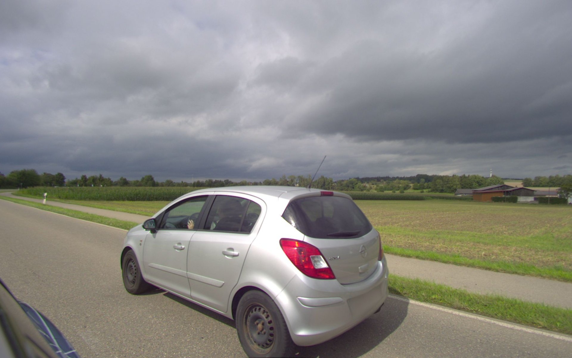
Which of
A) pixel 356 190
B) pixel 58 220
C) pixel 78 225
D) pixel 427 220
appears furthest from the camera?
pixel 427 220

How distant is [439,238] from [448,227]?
29.1ft

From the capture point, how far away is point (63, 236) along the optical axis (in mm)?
8930

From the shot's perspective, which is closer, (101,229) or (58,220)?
(101,229)

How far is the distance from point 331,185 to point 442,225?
82.9ft

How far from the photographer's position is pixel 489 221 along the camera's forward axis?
28.9 m

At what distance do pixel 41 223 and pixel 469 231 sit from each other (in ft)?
80.8

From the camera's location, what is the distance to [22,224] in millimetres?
11661

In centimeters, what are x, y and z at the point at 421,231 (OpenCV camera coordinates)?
(912, 342, 1941)

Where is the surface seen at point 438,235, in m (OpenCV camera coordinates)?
(9.45, 3.37, 17.97)

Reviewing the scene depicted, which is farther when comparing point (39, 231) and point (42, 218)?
point (42, 218)

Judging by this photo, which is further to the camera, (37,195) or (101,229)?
(37,195)

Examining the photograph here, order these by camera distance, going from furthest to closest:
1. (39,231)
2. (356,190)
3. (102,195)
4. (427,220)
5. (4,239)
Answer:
1. (102,195)
2. (427,220)
3. (39,231)
4. (4,239)
5. (356,190)

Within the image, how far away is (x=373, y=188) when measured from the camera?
212 centimetres

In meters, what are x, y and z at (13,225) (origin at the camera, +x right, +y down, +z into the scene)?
(-10.11, 1.76, 11.22)

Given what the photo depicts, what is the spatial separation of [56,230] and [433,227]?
22.8m

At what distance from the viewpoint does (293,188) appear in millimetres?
2539

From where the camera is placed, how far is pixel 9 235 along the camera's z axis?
29.3 ft

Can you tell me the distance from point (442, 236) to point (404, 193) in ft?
55.8

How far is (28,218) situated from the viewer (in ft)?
45.7

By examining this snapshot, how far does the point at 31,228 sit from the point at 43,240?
3497 millimetres

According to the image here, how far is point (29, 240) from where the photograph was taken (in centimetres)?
797

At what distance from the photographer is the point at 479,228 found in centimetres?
2233
